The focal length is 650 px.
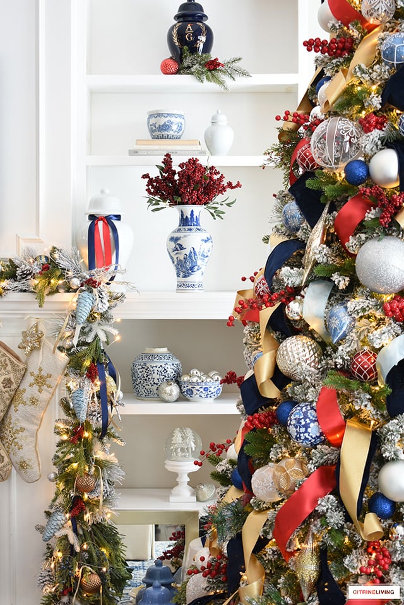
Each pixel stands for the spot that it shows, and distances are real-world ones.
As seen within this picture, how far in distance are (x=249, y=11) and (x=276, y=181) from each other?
71cm

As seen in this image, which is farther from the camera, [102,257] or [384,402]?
[102,257]

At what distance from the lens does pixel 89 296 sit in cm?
218

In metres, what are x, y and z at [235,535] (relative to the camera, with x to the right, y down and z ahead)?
(0.07, 0.46, 1.29)

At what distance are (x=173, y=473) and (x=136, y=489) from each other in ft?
0.53

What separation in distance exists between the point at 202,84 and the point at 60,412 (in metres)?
1.35

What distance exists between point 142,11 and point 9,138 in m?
0.80

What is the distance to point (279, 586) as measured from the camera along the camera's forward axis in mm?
1142

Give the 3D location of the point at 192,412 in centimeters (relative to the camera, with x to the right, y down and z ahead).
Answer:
(-4, 40, 236)

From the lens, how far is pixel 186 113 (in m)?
2.72

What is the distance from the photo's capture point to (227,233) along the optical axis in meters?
2.73

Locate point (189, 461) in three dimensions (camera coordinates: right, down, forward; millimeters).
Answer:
(-49, 598, 2445)

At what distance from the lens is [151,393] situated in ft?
8.04

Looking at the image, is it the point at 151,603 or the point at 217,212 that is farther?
the point at 217,212

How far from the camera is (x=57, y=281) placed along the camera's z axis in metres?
2.23

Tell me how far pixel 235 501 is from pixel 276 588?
236mm

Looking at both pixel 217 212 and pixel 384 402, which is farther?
pixel 217 212

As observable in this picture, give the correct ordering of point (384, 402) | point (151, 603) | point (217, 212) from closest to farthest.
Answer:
point (384, 402), point (151, 603), point (217, 212)

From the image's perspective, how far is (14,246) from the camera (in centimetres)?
240

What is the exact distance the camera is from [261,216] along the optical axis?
2.72m

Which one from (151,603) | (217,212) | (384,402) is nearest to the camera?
(384,402)

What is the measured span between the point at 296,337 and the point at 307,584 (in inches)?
16.5

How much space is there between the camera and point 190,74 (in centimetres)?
251
